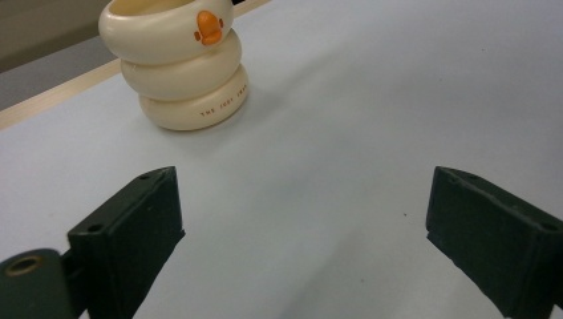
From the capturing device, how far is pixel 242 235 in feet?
0.621

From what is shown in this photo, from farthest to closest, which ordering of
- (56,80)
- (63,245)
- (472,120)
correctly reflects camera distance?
(56,80) → (472,120) → (63,245)

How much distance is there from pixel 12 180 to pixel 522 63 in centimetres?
48.5

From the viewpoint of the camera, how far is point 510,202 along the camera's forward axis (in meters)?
0.070

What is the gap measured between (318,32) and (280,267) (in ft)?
1.026

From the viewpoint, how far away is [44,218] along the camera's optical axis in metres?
0.216

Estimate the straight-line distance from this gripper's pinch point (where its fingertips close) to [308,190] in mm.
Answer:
96

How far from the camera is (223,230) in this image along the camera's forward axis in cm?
19.3

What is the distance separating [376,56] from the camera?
1.052ft

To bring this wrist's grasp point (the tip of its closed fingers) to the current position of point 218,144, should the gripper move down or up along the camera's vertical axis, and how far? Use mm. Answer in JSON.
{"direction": "up", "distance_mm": 21}

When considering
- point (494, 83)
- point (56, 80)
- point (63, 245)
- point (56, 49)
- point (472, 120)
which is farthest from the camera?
point (56, 80)

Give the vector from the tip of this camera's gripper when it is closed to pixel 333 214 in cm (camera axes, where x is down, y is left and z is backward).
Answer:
(2.9, -2.5, -7.9)

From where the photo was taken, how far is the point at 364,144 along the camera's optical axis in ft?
0.764

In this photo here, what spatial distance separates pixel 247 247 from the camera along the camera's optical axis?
0.183 m

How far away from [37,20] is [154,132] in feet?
4.640

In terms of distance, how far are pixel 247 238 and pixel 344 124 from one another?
0.425 feet

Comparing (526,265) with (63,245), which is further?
(63,245)

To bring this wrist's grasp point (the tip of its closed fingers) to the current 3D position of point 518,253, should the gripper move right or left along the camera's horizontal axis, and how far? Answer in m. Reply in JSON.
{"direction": "right", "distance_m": 0.044}

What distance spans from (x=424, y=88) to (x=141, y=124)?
0.905ft

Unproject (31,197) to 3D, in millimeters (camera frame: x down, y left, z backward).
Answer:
(31, 204, -232)

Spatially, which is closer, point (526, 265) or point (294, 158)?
point (526, 265)

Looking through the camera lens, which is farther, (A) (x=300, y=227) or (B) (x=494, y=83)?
(B) (x=494, y=83)

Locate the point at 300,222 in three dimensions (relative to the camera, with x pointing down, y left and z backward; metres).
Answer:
(0.042, -0.013, -0.191)

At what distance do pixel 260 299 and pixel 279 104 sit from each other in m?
0.178

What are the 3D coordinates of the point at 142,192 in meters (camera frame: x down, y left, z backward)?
(0.009, 0.037, -0.076)

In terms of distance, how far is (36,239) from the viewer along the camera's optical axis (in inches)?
8.03

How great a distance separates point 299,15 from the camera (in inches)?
16.59
